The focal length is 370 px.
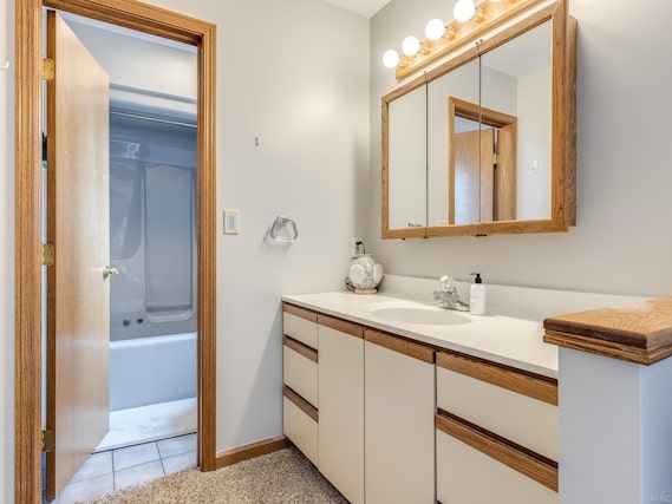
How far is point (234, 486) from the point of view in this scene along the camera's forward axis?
164 centimetres

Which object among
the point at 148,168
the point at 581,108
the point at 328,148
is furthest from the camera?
the point at 148,168

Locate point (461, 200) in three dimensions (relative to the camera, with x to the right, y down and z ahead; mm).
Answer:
(549, -228, 1636)

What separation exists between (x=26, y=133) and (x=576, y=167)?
1.97 meters

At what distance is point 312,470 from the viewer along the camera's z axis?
5.83 feet

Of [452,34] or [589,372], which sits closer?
[589,372]

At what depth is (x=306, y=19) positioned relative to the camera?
2.02 m

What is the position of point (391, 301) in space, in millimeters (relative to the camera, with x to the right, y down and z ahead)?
(263, 234, 1766)

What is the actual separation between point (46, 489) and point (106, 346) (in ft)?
2.36

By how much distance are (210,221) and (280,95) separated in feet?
2.50

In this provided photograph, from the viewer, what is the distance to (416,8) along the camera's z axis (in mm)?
1891

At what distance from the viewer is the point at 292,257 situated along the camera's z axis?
199cm

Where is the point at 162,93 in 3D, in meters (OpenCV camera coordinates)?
(-1.22, -1.11, 2.63)

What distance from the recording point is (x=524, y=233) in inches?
52.8

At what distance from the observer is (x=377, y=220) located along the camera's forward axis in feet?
7.22

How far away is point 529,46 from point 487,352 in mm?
1116

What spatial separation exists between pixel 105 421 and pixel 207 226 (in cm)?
133

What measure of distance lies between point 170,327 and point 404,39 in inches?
122

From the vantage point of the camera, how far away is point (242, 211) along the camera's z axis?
1851 millimetres

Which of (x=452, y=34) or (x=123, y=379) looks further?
(x=123, y=379)

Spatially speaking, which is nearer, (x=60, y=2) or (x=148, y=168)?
(x=60, y=2)

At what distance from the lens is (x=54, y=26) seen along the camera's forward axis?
5.07 ft

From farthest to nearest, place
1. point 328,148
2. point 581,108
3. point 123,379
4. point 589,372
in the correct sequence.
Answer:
point 123,379, point 328,148, point 581,108, point 589,372
